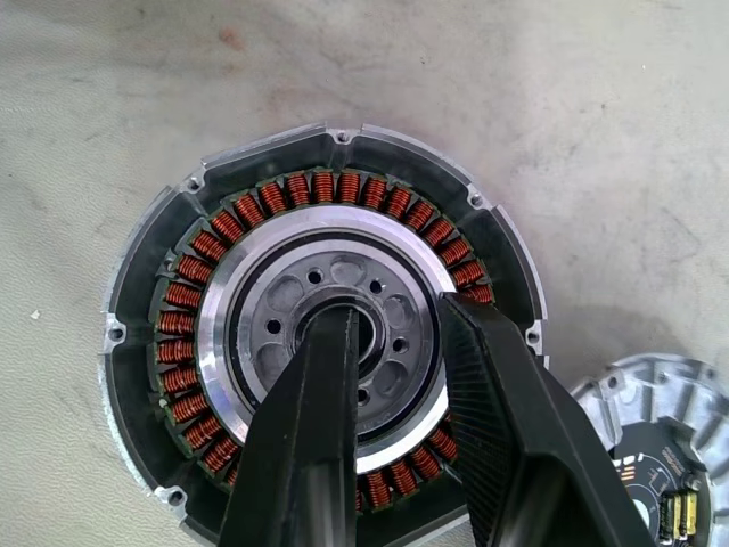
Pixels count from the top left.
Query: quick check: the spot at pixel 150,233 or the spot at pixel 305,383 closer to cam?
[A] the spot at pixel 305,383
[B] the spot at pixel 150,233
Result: [A] the spot at pixel 305,383
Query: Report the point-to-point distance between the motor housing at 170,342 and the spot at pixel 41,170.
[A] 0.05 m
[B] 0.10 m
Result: [A] 0.05 m
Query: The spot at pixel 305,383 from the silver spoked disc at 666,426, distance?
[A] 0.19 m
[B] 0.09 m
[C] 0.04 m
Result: [B] 0.09 m
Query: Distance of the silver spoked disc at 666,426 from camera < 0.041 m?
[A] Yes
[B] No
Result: [B] No
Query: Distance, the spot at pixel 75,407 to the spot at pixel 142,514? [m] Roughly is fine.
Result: 0.03 m.
